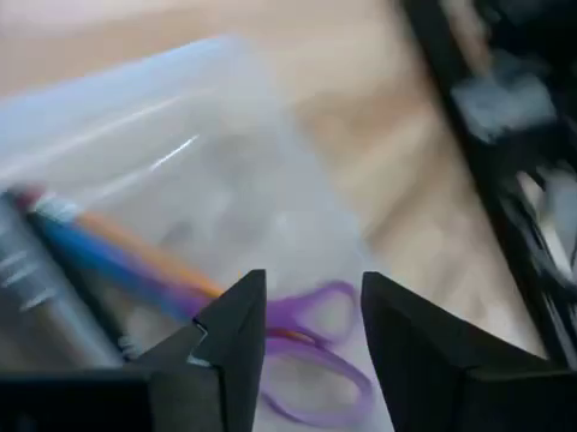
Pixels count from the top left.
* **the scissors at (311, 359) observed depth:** 22.2 cm
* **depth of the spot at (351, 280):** 25.7 cm
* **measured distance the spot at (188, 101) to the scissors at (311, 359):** 15.7 cm
